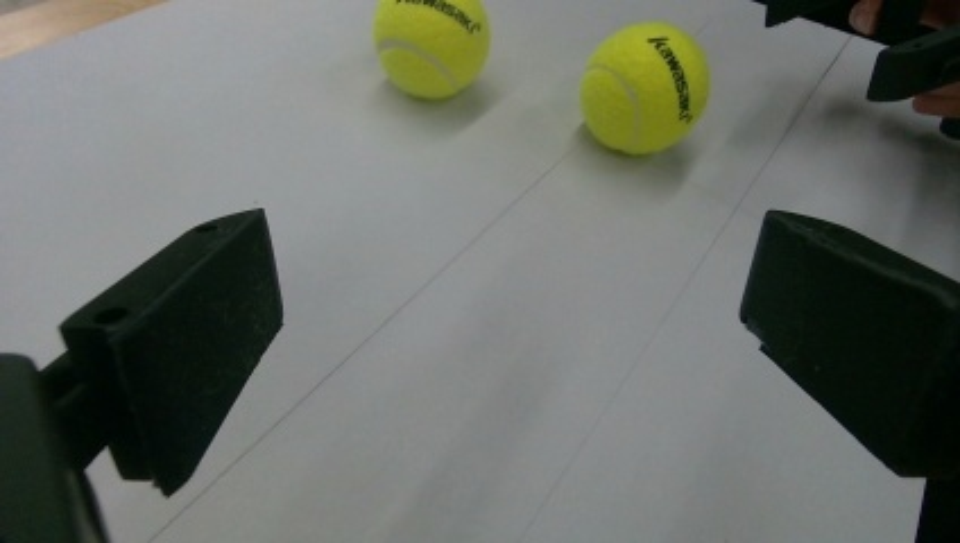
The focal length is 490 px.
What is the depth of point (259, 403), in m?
0.182
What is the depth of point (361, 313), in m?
0.208
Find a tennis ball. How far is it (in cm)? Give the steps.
Pixel: (431, 32)
Endpoints: (379, 49), (487, 49)
Size in the image = 487 - 379 = 108 px
True size ≈ 6.0 cm
Distance from the camera = focal length · true size / size in the image = 490 · 6.0 / 108 = 27.2 cm
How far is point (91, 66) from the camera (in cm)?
29.5
